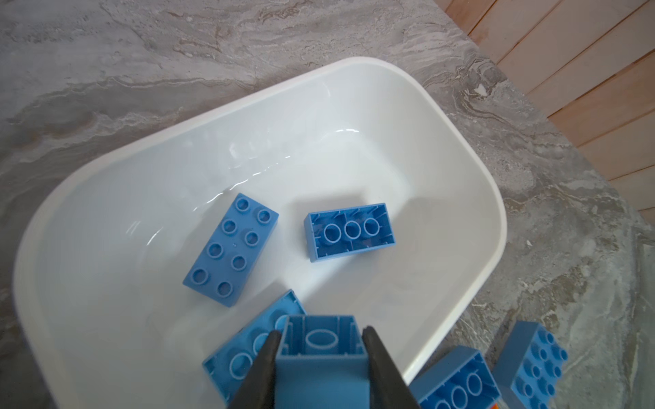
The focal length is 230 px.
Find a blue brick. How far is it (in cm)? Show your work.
Location: (321, 357)
Edge pixels: (275, 361), (368, 361)
Size in pixels = 368 − 275 = 93 px
Real size ≈ 3.1 cm
Distance from the camera = focal length × real size ÷ size in pixels = 230 × 3.1 ÷ 93 = 7.7 cm
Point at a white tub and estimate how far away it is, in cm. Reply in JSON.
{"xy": [354, 64], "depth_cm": 16.5}
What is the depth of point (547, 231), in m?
0.26
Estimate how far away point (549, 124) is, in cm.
32.7
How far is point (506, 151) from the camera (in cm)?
28.5
